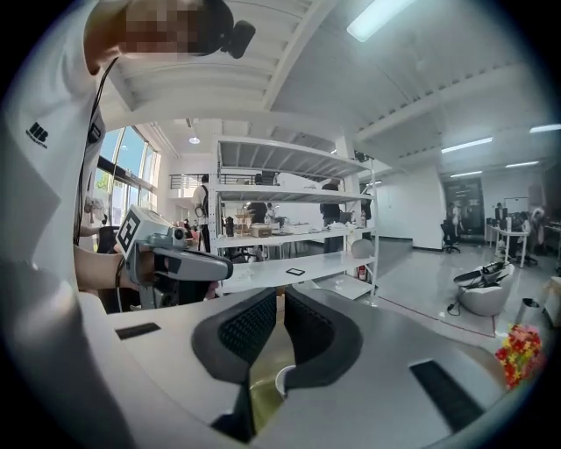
how far is the spot at <265, 201> from the spot at <196, 174> in real life
7.15 m
How much extra distance from the camera does the spot at <391, 201> have compared with the spot at <331, 123>?
2.37 m
Farther one, the spot at <196, 174> or the spot at <265, 201>?
The spot at <196, 174>
Which is the more faraway one, the spot at <248, 274> or the spot at <371, 288>?
The spot at <371, 288>
How far away does the spot at <356, 292> sit from the point where this was shot?
1.55 m
Kindly provide the distance between the spot at <248, 274> and the spot at <331, 123>.
2.78 m
